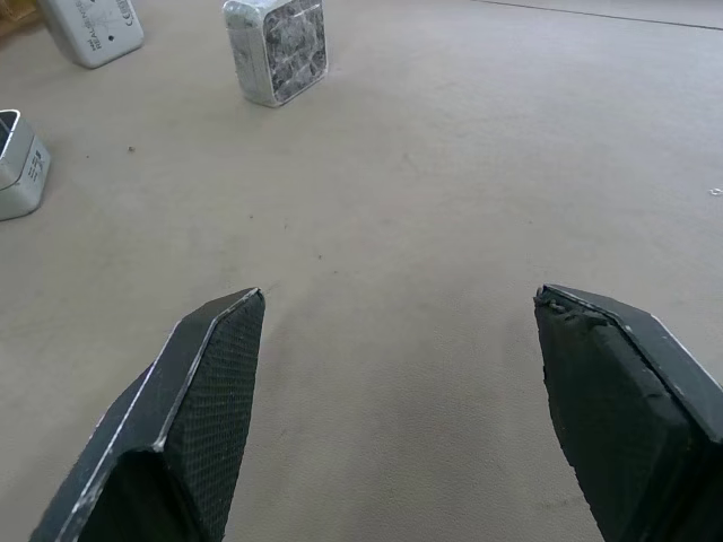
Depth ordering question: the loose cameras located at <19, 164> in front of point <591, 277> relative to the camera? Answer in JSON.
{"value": false}
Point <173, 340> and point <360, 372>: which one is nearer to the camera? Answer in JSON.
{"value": "point <173, 340>"}
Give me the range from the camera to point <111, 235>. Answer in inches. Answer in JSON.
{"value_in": 6.5}
